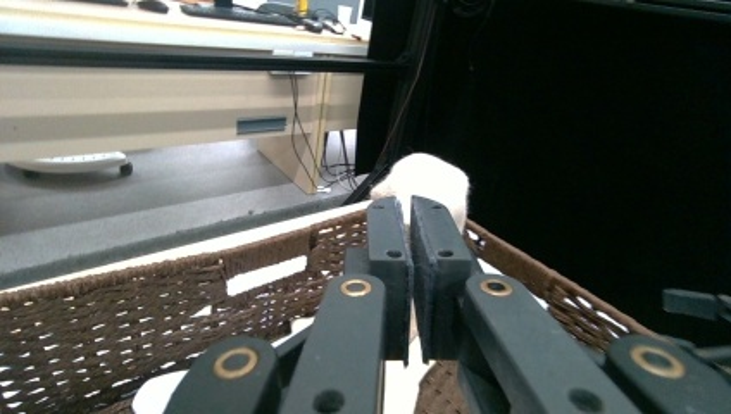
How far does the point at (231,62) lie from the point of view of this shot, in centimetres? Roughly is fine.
106
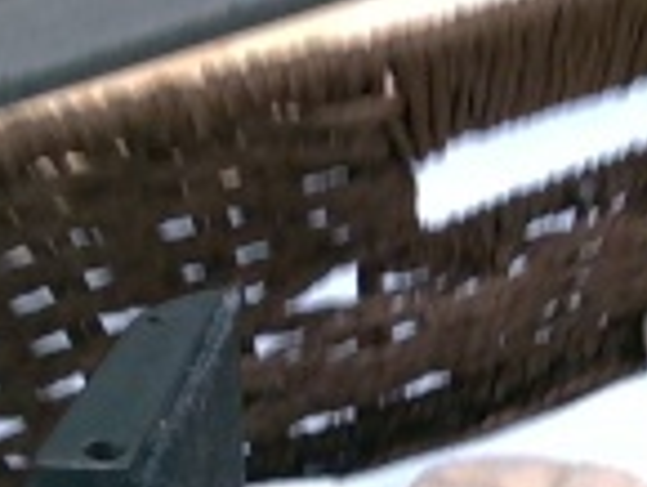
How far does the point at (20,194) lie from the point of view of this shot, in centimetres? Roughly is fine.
16
